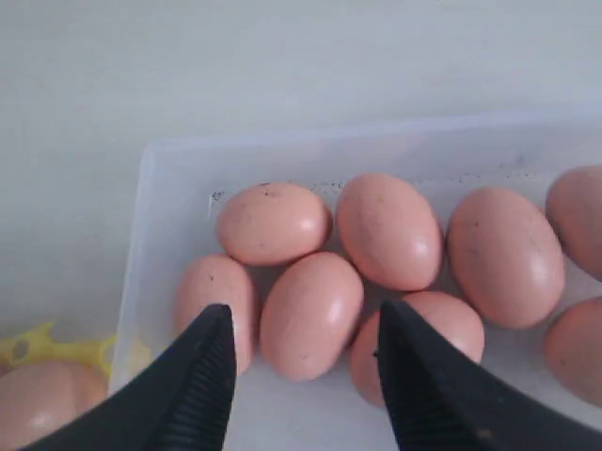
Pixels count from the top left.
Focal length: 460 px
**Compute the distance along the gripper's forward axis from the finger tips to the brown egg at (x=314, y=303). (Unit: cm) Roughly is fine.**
7

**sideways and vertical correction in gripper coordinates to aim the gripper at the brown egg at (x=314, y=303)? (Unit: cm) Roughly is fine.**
right by 1, down by 3

